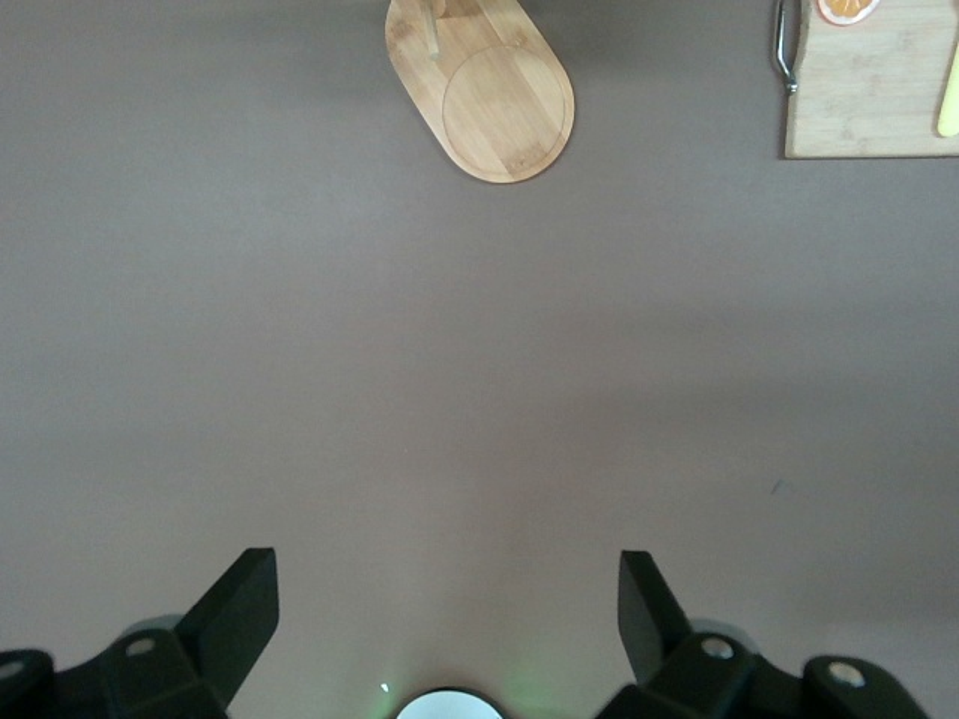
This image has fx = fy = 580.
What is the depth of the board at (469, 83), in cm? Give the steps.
Real span ≈ 13.8 cm
Endpoints: (421, 116), (542, 35)
Apparent span = √((542 - 421)² + (116 - 35)²) = 146 px
Distance from the camera = focal length · real span / apparent span = 580 · 13.8 / 146 = 54.8 cm
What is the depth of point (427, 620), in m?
0.691
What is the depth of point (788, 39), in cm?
55.0
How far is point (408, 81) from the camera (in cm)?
56.1
